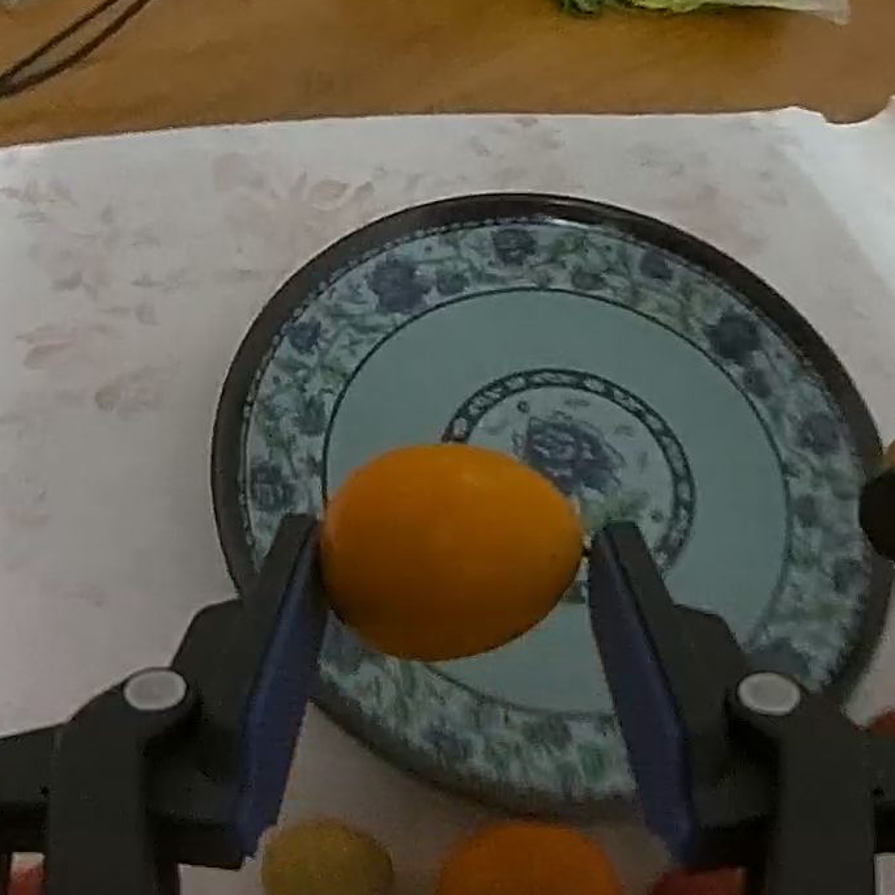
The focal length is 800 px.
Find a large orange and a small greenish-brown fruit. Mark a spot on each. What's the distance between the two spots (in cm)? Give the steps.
Large orange: pixel (446, 546), depth ≈ 10.1 cm
Small greenish-brown fruit: pixel (323, 870), depth ≈ 12.2 cm
Difference across the image ≈ 7.4 cm
Depth difference = 12.2 - 10.1 = 2.1 cm
Straight-line distance = sqrt(difference across the image^2 + depth difference^2) = sqrt(7.4^2 + 2.1^2) = 7.7 cm
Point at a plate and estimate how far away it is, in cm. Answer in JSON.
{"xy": [584, 340], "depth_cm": 22.9}
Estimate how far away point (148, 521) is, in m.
0.18
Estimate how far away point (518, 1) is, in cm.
37.5
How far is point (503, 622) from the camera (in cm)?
10.6
